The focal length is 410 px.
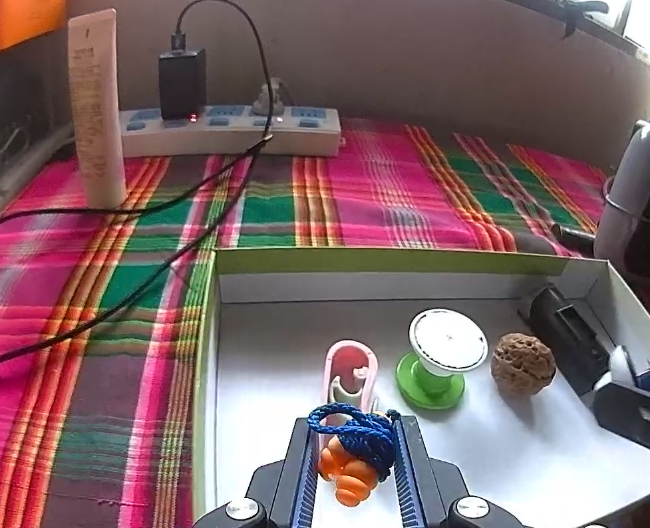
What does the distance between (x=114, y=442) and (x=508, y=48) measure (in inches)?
23.50

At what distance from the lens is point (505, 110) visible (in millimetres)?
517

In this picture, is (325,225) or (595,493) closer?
(595,493)

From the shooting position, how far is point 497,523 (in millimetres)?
63

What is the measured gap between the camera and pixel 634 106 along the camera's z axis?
1.681 feet

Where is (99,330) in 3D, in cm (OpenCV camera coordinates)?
(-11.9, 3.1, 19.0)

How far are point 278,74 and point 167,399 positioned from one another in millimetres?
430

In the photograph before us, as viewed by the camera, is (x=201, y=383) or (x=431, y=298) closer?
(x=201, y=383)

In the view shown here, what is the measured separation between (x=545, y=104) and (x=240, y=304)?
545mm

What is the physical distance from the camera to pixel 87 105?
23.3 centimetres

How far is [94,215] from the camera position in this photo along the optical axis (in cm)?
27.1

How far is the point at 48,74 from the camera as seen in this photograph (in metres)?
0.393

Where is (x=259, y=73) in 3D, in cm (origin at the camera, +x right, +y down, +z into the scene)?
(-8.4, -24.0, 47.0)

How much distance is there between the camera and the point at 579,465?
147 millimetres

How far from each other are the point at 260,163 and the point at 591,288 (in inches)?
10.99

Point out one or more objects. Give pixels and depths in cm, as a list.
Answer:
- black charger [182,83]: 34.4 cm
- loud pink-green plaid tablecloth [355,193]: 32.0 cm

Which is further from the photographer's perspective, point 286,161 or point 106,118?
point 286,161

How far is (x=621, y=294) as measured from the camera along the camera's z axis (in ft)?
0.687
